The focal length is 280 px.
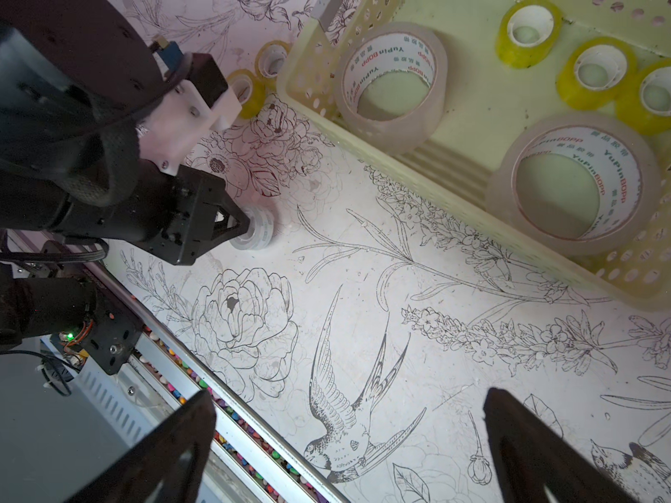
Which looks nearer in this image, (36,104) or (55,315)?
(36,104)

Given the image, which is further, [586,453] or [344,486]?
[344,486]

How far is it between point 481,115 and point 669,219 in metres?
0.152

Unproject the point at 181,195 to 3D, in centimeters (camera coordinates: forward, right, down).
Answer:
(20.8, -10.9, -3.7)

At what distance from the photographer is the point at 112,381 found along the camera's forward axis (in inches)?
14.42

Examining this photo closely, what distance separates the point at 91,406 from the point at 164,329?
0.138 meters

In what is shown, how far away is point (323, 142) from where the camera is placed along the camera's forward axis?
30.5cm

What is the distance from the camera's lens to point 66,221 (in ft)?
0.539

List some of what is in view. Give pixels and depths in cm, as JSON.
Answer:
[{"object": "pale yellow-green storage box", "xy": [635, 270], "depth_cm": 16.9}]

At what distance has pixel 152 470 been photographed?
72mm

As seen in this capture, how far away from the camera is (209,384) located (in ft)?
1.067

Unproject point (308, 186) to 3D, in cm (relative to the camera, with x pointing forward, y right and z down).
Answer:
(30.7, -2.8, -6.6)

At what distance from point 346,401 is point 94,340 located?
0.323 meters

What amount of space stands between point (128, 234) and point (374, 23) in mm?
274

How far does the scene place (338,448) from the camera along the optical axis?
277 mm

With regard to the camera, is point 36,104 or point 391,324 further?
point 391,324

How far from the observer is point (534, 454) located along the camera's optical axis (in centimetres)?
7.1

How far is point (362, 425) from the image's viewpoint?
271 millimetres
